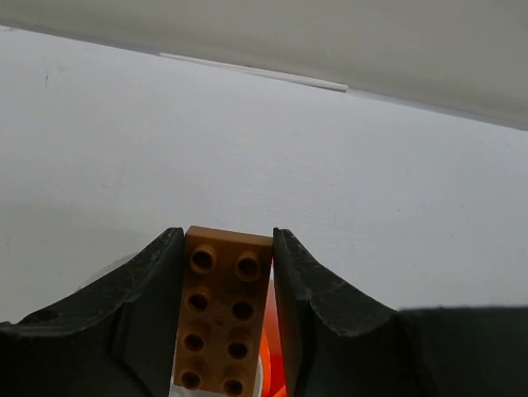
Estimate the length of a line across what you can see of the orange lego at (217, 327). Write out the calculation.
True size ~ 5.9 cm
Opposite edges: (209, 391), (231, 232)
Size in the image = sqrt((231 - 209)**2 + (391 - 232)**2) = 161 px
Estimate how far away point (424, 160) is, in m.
0.485
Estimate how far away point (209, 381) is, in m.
0.148
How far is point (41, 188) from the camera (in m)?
0.337
